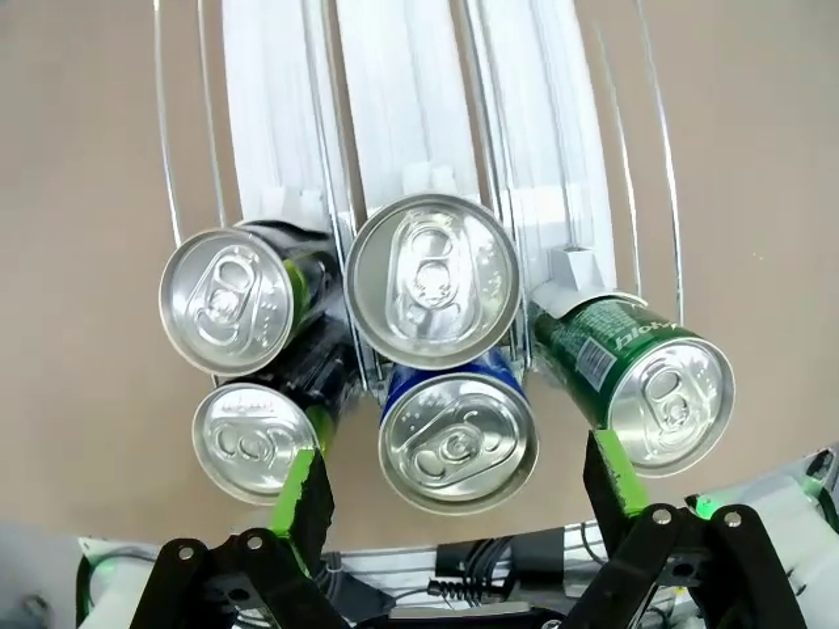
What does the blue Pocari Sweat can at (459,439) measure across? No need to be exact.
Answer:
roughly 5 cm
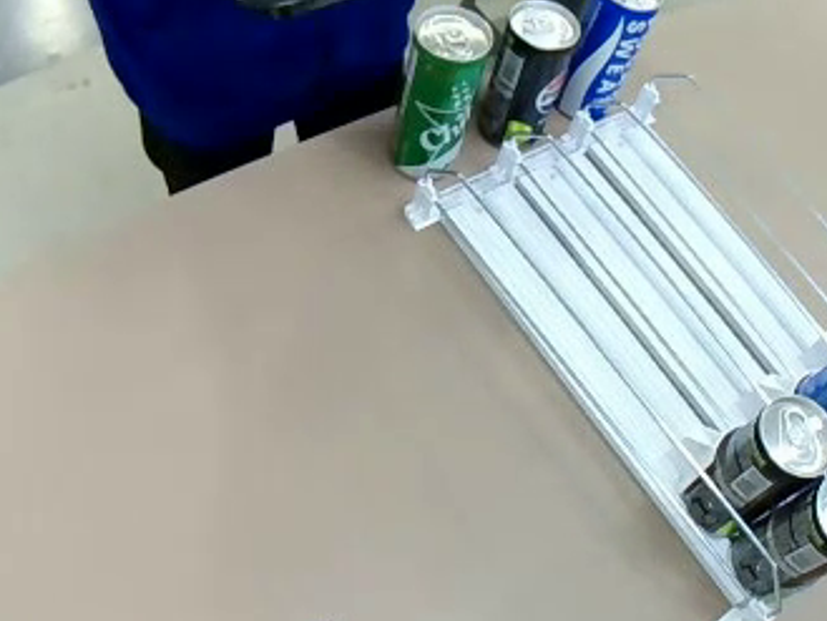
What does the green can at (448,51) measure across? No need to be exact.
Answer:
roughly 5 cm
